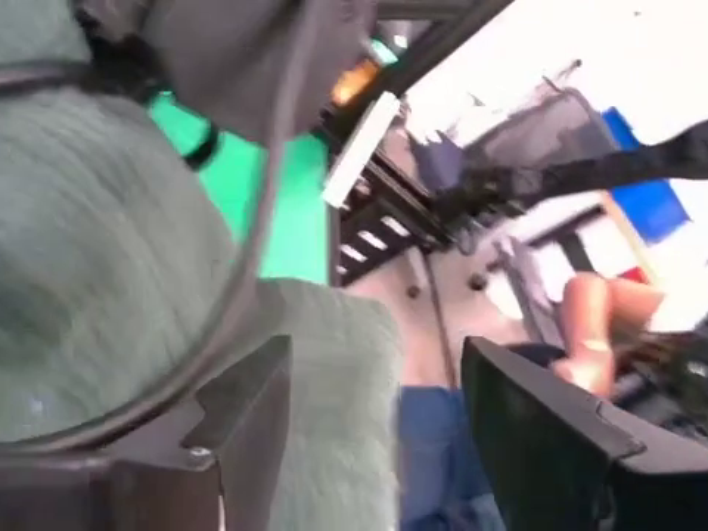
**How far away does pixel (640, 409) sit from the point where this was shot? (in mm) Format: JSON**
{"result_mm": 531}

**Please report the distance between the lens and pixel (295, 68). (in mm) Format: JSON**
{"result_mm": 148}

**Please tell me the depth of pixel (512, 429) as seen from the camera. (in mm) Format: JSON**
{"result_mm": 78}

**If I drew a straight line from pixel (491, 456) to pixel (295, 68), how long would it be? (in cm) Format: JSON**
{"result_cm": 12.2}

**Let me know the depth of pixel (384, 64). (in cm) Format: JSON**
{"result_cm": 59.6}

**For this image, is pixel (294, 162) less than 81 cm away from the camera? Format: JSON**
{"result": true}

